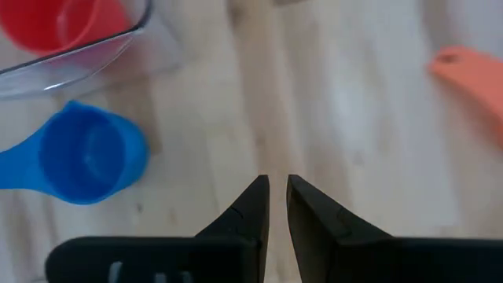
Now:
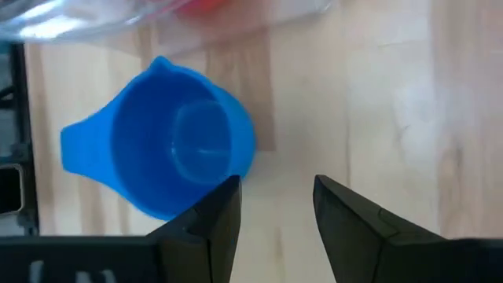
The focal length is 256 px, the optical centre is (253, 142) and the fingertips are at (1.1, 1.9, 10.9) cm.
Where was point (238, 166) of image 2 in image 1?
[133, 166]
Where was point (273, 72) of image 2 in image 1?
[155, 103]
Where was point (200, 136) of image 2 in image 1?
[106, 151]
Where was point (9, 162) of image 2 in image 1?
out of view
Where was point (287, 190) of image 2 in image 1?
[173, 178]
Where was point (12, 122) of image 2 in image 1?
out of view
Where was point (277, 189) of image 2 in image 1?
[166, 179]
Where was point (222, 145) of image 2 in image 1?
[118, 154]
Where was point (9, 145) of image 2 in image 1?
out of view
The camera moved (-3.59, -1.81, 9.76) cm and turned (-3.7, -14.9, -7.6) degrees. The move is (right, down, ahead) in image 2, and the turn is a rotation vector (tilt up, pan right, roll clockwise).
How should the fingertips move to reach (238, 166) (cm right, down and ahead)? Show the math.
In image 1: (133, 166)
Lens distortion: small
With the camera's turn undone = (133, 166) rotated by (3.7, 14.9, 7.6) degrees = (206, 138)
Parallax in x = 206 − 238 = -32 px
Pixels from centre = 206 − 253 = -47 px
Depth = (focal length × move right − pixels from centre × move ahead) / parallax = (256 × (-3.59) − (-47) × 9.76) / (-32) = (-919.04 − (-458.72)) / (-32) = -460.32 / (-32) = 14.4 cm
Right of the camera = (x − centre x) × depth / focal length = (238 − 253) × 14.4 / 256 = -0.8 cm
Down from the camera = (y − centre y) × depth / focal length = (166 − 142) × 14.4 / 256 = 1.4 cm
Offset = (right, down, depth) − fingertips = (-0.8, 1.4, 14.4) − (1.1, 1.9, 10.9) = (-1.9, -0.5, 3.5) cm
Between the fingers? no
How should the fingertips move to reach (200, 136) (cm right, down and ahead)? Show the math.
In image 1: (106, 151)
Lens distortion: small
With the camera's turn undone = (106, 151) rotated by (3.7, 14.9, 7.6) degrees = (185, 121)
Parallax in x = 185 − 200 = -15 px
Pixels from centre = 185 − 253 = -68 px
Depth = (focal length × move right − pixels from centre × move ahead) / parallax = (256 × (-3.59) − (-68) × 9.76) / (-15) = (-919.04 − (-663.68)) / (-15) = -255.36 / (-15) = 17.0 cm
Right of the camera = (x − centre x) × depth / focal length = (200 − 253) × 17.0 / 256 = -3.5 cm
Down from the camera = (y − centre y) × depth / focal length = (136 − 142) × 17.0 / 256 = -0.4 cm
Offset = (right, down, depth) − fingertips = (-3.5, -0.4, 17.0) − (1.1, 1.9, 10.9) = (-4.6, -2.3, 6.1) cm
Between the fingers? no
